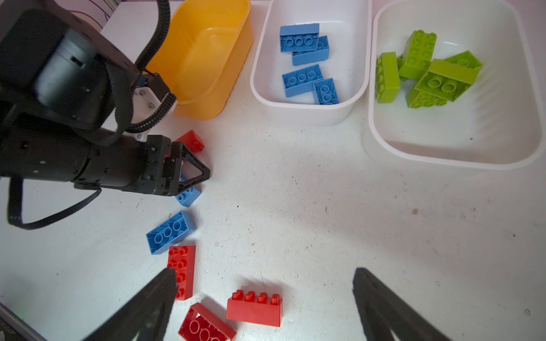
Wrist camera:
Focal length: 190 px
The depth of the blue studded plastic brick at (298,36) is 0.316 m.
The real-world length of the blue studded plastic brick at (298,36) comes to approximately 0.063 m.
The range from the camera to the red lego at (262,311) is 0.217 m.
Of the yellow-orange container and the white tub at (344,17), the one farther from the camera is the yellow-orange container.
